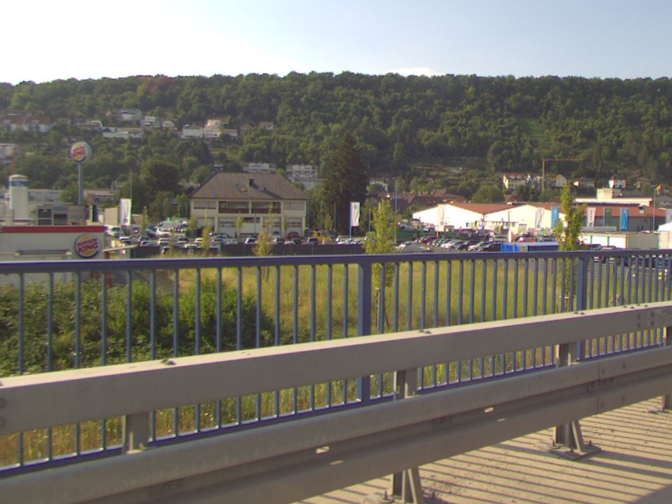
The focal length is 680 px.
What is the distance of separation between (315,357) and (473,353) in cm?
539

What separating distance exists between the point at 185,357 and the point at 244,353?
2.02 metres

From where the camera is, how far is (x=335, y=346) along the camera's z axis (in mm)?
21326

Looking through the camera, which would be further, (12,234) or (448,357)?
(12,234)

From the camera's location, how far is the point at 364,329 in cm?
2691

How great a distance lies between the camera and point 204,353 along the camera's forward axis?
2305 centimetres

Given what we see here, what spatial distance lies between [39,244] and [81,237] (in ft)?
8.84

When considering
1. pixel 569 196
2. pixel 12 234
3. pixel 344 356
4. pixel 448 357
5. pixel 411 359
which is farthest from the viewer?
pixel 12 234

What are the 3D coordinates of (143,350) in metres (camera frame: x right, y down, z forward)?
(-6.23, 3.09, 23.35)

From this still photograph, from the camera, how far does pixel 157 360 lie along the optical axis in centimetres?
2313

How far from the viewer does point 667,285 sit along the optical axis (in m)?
6.76

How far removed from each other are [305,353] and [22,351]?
9505mm

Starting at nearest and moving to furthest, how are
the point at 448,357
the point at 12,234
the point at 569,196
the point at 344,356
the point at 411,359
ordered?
1. the point at 448,357
2. the point at 344,356
3. the point at 411,359
4. the point at 569,196
5. the point at 12,234

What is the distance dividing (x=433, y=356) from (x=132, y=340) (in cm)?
1094

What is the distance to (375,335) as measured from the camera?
82.9 feet

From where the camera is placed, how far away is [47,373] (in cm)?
2269

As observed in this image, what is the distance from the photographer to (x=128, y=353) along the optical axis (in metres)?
23.1

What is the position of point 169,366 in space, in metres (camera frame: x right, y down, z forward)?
(-5.14, 3.43, 22.21)

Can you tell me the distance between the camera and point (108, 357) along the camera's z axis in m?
23.2

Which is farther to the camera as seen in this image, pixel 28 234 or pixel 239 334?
pixel 28 234

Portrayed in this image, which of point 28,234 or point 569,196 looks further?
point 28,234

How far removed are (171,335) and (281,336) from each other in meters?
3.62

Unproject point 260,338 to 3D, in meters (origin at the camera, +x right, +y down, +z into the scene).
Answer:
(-2.53, 2.84, 23.87)
